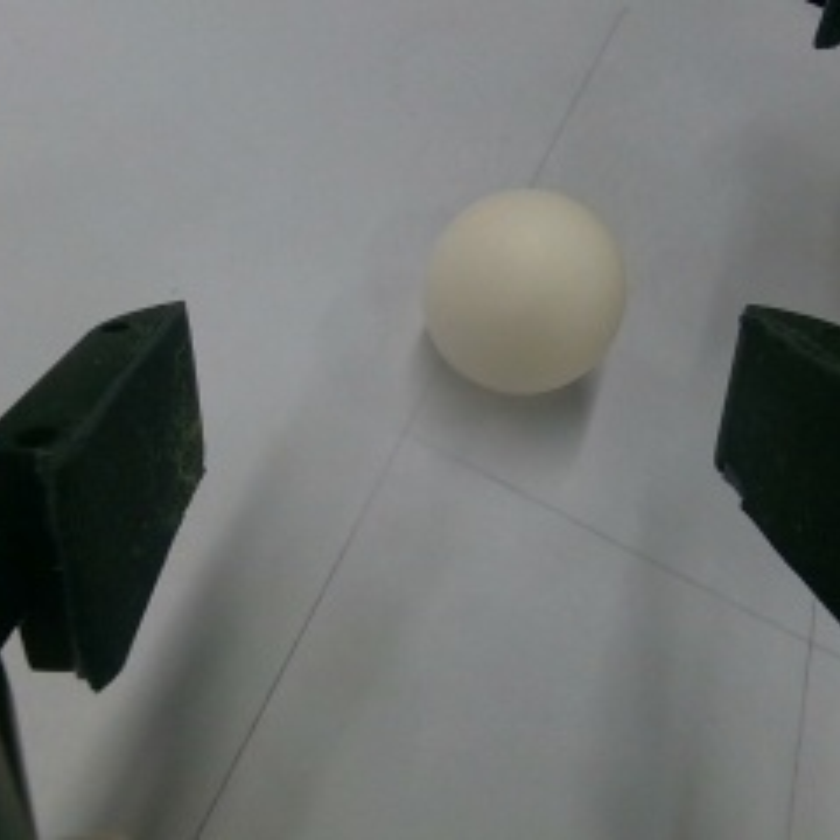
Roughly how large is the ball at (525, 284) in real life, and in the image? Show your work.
Actual size: about 3.8 cm
Opposite edges: (525, 190), (525, 393)
Apparent size = 393 - 190 = 203 px
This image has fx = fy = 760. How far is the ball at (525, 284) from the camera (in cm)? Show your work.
Depth = focal length * actual size / apparent size = 760 * 3.8 / 203 = 14.2 cm
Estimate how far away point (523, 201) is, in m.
0.140
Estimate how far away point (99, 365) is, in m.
0.086
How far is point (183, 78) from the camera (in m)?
0.190
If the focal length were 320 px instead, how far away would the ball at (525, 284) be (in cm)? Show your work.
Depth = focal length * actual size / apparent size = 320 * 3.8 / 203 = 6.0 cm
